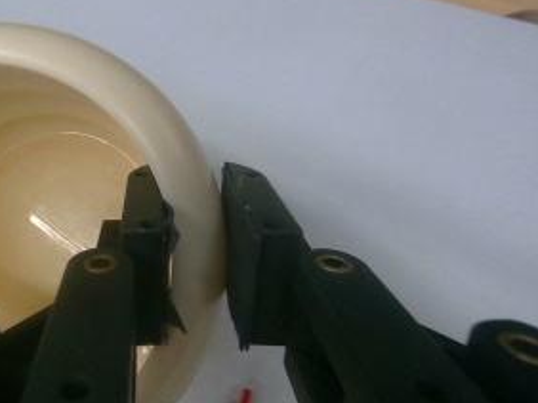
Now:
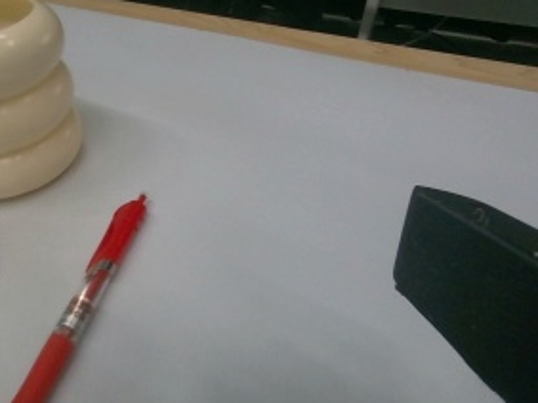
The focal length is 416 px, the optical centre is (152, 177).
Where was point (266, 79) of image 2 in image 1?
[410, 91]
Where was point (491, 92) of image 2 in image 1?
out of view
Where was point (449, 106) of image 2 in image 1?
out of view
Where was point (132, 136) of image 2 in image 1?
hidden
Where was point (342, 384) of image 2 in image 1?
out of view
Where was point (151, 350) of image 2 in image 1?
out of view
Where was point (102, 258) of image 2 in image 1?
out of view
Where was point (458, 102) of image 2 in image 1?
out of view
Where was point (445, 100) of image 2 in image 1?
out of view
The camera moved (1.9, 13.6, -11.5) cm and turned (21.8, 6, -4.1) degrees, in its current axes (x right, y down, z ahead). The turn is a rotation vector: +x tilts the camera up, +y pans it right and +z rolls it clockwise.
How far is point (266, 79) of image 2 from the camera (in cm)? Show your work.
Same point in image 1: (410, 91)
Lens distortion: small
With the camera's turn undone = (410, 91) rotated by (-21.8, -6, 4.1) degrees = (353, 268)
Parallax in y = 268 - 79 = 189 px
Pixels from centre = 268 - 177 = 91 px
Depth = (focal length * move down - pixels from centre * move ahead) / parallax = (416 * 13.6 - 91 * (-11.5)) / 189 = (5657.6 - (-1046.5)) / 189 = 6704.1 / 189 = 35.5 cm
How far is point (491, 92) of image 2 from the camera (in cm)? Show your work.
Same point in image 1: out of view, so can't triangulate
Estimated depth ≈ 31.6 cm
